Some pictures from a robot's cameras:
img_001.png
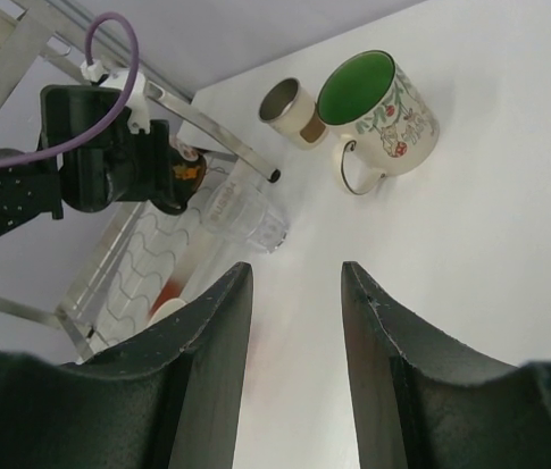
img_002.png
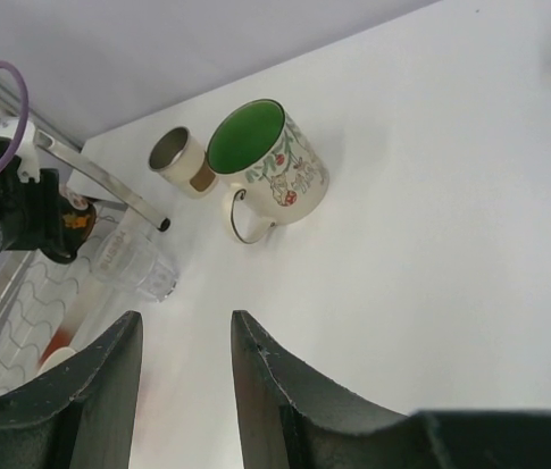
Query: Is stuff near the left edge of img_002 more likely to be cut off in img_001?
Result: no
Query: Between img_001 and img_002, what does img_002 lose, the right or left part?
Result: left
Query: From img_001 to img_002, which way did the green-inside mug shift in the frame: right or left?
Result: left
